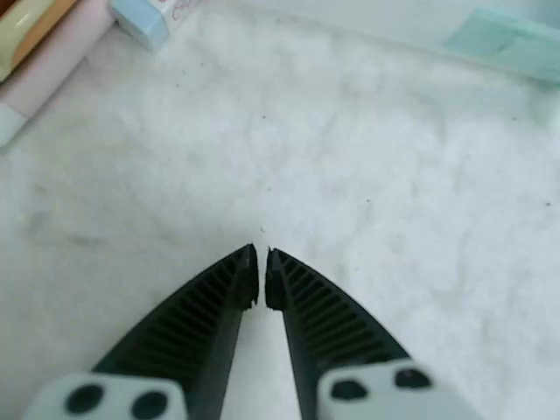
Prompt: What's the camera's distance to point [426, 80]? Use cm.
Response: 14.9

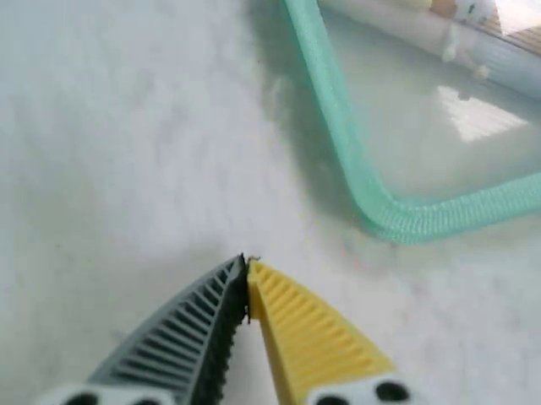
Prompt: What's the camera's distance to point [17, 214]? Use cm.
Response: 16.4

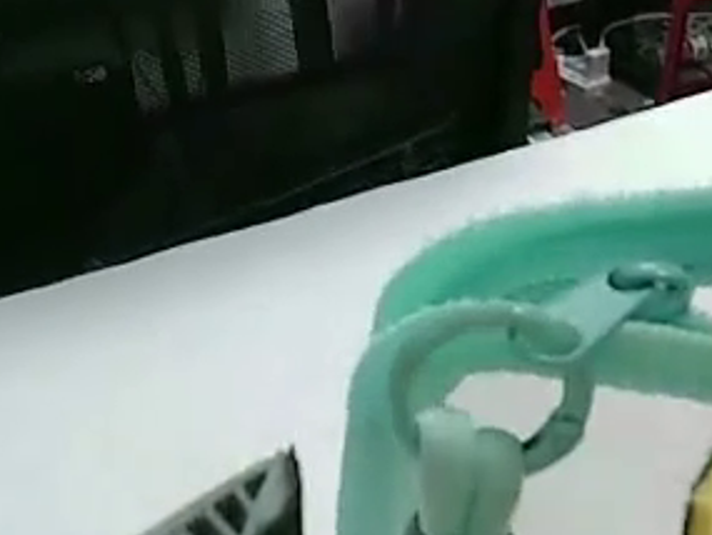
Prompt: What's the camera's distance to point [293, 203]? Use cm.
Response: 75.6

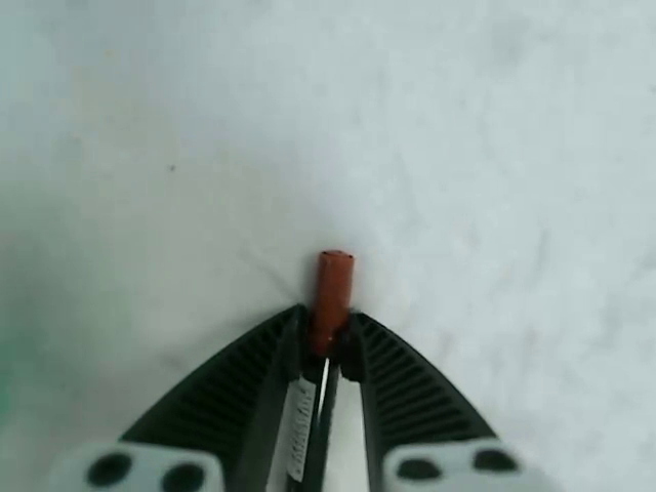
Prompt: What's the camera's distance to point [344, 44]? Use cm.
Response: 12.3

